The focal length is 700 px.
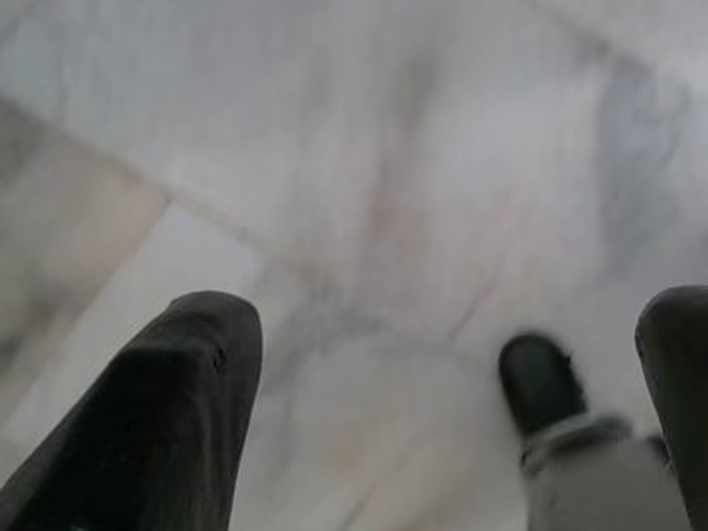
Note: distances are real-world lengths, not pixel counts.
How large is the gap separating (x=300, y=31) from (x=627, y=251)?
363 millimetres

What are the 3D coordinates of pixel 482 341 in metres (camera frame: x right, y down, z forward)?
(0.122, 0.071, 0.647)

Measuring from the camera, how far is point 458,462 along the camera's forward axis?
25.94 inches

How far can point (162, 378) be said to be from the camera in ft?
0.237

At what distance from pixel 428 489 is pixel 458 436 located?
6.1 centimetres

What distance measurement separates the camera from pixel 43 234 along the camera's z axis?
71.0cm

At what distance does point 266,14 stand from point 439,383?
38.1 centimetres

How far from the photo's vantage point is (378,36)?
0.643m

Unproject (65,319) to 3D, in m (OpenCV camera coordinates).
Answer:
(-0.285, 0.054, 0.713)

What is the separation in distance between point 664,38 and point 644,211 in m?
0.155

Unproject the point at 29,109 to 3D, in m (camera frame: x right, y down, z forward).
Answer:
(-0.312, -0.150, 0.702)

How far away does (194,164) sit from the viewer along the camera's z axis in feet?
2.228

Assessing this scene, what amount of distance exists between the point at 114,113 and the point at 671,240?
21.13 inches

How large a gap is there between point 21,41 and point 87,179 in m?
0.146

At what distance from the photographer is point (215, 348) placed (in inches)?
3.19

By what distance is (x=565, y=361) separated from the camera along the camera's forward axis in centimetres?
62.1

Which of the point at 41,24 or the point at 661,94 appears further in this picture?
the point at 41,24

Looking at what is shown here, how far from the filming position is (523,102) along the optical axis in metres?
0.628

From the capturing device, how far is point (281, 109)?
66.2cm

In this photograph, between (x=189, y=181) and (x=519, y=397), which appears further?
(x=189, y=181)
